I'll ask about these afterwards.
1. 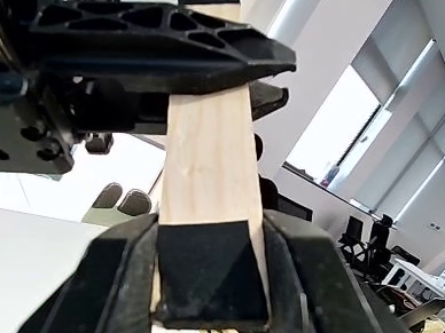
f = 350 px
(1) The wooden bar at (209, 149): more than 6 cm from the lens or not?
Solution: Yep.
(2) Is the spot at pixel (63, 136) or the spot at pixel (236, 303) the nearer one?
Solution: The spot at pixel (236, 303).
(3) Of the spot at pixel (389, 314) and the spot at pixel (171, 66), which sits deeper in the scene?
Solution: The spot at pixel (171, 66).
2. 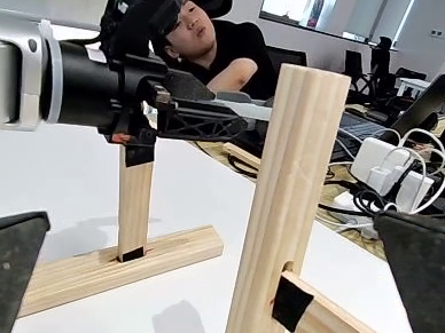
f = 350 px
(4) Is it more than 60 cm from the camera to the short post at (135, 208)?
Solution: Nope.
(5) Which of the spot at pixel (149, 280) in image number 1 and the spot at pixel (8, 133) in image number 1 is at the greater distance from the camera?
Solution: The spot at pixel (8, 133) in image number 1.
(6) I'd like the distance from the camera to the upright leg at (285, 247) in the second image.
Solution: 16.0 cm.
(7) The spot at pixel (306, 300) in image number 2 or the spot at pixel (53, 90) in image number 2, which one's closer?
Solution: The spot at pixel (306, 300) in image number 2.
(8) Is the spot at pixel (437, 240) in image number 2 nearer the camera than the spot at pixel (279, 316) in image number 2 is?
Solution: Yep.
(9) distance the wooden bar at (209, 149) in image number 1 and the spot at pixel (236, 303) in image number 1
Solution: 4.8 cm.
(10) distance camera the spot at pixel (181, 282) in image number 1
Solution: 8.7 cm.
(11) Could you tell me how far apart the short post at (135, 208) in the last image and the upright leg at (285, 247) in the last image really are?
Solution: 16.7 cm.
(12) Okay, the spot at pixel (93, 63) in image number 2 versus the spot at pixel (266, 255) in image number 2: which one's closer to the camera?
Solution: The spot at pixel (266, 255) in image number 2.
